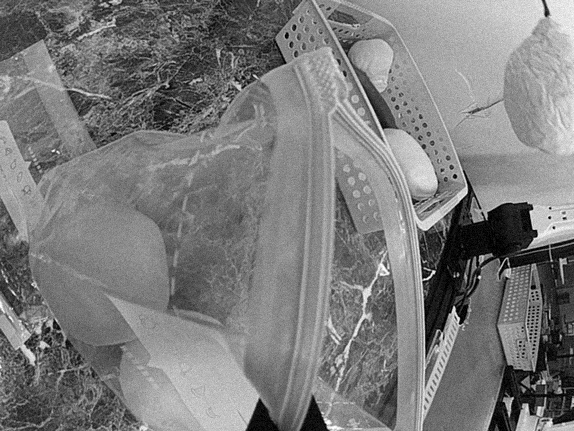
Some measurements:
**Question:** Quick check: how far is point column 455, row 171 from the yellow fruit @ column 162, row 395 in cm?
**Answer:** 45.1 cm.

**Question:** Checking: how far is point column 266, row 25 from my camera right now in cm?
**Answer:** 34.9 cm.

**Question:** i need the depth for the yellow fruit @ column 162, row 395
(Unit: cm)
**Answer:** 13.9 cm.

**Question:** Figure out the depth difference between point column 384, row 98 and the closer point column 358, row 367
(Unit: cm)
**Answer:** 15.3 cm.

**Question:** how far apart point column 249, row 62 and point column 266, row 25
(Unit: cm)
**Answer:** 8.6 cm.

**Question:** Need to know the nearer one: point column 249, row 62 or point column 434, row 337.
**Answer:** Point column 249, row 62.

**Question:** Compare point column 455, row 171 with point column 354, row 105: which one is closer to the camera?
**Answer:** Point column 354, row 105.

